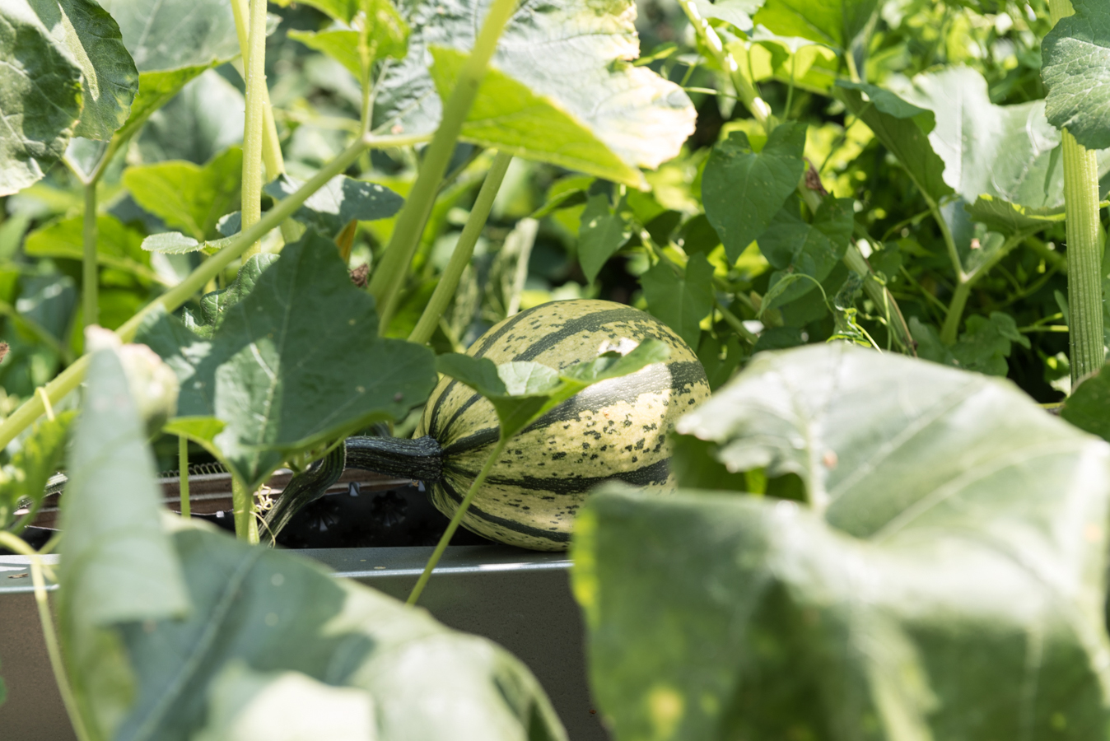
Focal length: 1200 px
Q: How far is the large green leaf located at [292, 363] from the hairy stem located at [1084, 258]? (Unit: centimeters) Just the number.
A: 53.0
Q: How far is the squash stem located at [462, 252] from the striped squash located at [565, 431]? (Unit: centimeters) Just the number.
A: 15.0
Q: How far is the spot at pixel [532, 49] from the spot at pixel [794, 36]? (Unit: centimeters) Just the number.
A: 33.4
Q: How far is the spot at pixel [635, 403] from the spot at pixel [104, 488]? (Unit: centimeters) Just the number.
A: 42.8
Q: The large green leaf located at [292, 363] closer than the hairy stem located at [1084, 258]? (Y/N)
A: Y
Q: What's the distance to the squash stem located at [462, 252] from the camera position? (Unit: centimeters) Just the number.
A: 87.2
